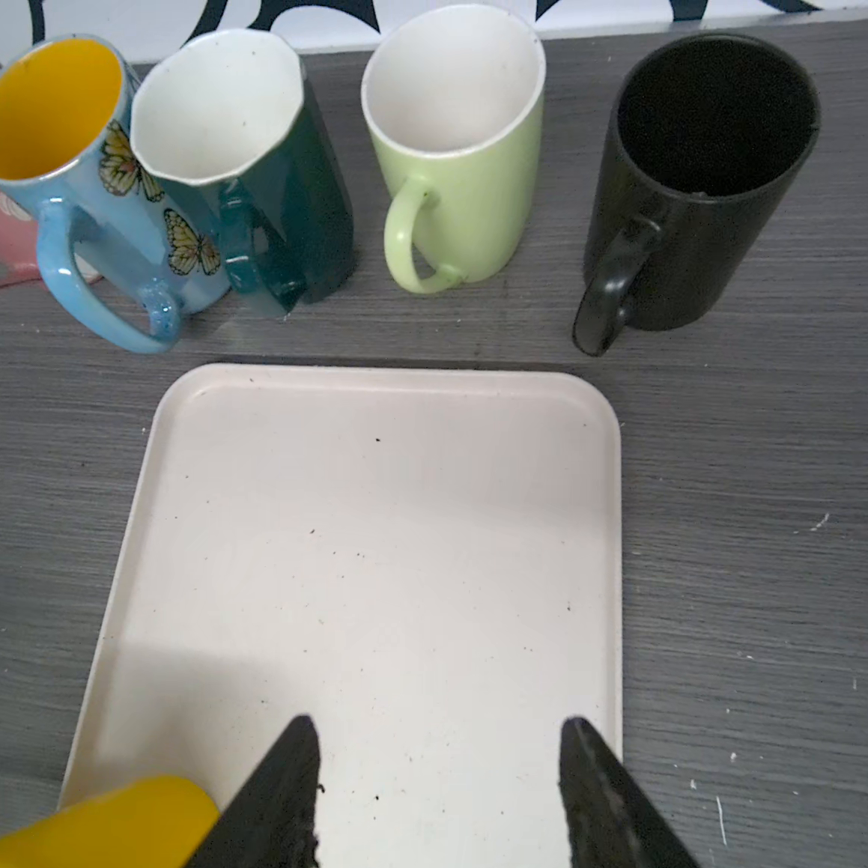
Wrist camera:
Is the black mug located at (714, 126) sitting left or right of the butterfly mug located at (49, 141) in the photo?
=> right
what vertical direction in the picture gets the gripper closer to the black mug located at (714, 126), down or up?
=> up
Which vertical direction in the image should the gripper move in to line up with the butterfly mug located at (49, 141)?
=> up
